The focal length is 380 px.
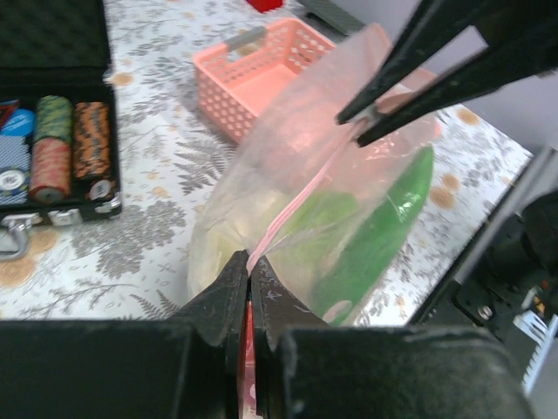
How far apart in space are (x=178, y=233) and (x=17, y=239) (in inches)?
6.69

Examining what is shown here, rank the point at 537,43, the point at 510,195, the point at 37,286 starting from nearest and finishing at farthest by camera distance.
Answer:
the point at 537,43, the point at 37,286, the point at 510,195

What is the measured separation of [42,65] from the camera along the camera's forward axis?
0.477m

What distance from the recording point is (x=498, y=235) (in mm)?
542

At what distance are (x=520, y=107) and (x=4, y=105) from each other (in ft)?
2.680

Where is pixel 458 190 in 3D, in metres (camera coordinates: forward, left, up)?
(0.588, -0.272, 0.028)

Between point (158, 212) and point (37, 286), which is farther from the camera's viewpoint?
point (158, 212)

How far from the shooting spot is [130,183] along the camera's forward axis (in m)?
0.464

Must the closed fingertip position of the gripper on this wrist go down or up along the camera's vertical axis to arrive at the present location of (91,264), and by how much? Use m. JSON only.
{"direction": "down", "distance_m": 0.040}

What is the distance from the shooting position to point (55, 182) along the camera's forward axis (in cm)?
39.1

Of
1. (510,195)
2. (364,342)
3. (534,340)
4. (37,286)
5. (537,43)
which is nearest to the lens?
(364,342)

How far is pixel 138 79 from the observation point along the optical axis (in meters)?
0.565

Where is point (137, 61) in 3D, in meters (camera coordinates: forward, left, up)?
(0.585, 0.227, 0.236)

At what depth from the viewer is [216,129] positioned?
0.544 m

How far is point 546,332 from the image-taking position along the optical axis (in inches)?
19.05

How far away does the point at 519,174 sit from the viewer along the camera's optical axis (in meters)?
0.643

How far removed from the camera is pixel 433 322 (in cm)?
45.5

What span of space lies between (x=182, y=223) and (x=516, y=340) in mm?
426

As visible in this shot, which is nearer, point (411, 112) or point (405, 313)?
point (411, 112)

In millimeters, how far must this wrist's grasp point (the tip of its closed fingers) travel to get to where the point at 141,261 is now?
303

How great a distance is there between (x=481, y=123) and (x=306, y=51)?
0.344 m

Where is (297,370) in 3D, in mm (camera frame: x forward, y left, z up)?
(33, -2, -14)

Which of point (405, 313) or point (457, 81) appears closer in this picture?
point (457, 81)

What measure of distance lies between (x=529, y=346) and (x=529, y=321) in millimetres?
35

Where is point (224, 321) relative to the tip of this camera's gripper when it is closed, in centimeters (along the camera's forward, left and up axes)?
(-6.9, 0.0, -0.4)

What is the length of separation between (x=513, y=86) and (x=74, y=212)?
72.9 centimetres

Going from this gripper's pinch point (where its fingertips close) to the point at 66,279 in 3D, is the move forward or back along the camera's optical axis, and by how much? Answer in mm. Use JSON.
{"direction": "forward", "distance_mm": 234}
